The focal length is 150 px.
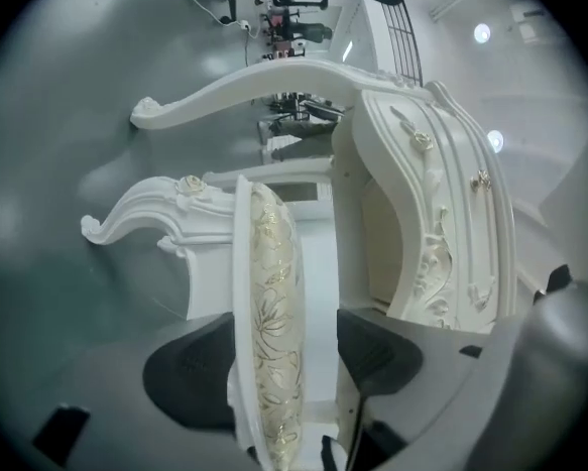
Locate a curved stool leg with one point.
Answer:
(143, 212)

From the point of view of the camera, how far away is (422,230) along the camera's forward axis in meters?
0.14

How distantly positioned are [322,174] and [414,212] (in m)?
0.43

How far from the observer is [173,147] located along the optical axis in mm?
424

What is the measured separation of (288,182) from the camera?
1.824 ft

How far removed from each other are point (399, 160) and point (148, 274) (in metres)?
0.60

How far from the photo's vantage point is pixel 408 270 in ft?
0.46

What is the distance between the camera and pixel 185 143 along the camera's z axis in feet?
1.57

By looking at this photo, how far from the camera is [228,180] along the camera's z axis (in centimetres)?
56.7

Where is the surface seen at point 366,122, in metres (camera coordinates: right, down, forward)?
(0.093, -0.144, 0.162)

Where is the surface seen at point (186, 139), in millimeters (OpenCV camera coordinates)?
(-429, -396, 482)

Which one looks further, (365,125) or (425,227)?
(365,125)

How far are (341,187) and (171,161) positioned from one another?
0.60m

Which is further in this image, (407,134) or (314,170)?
(314,170)

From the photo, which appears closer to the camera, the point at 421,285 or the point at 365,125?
the point at 421,285

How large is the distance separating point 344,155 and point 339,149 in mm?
25

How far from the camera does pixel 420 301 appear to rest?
0.12 m

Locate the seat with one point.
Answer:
[274,319]

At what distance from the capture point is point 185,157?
0.49 meters
